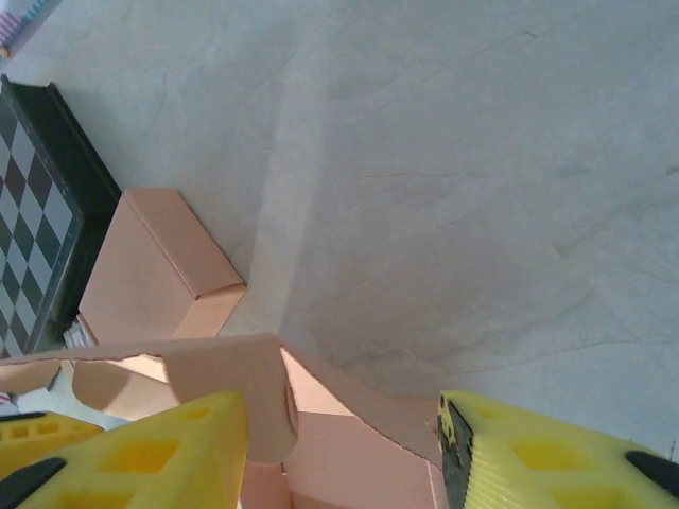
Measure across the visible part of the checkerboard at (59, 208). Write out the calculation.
Real span: about 23.4 cm
Edge pixels: (59, 111), (59, 334)
Span in pixels = 334 - 111 = 223 px
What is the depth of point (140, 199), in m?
0.296
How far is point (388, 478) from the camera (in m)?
0.256
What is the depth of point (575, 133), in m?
0.172
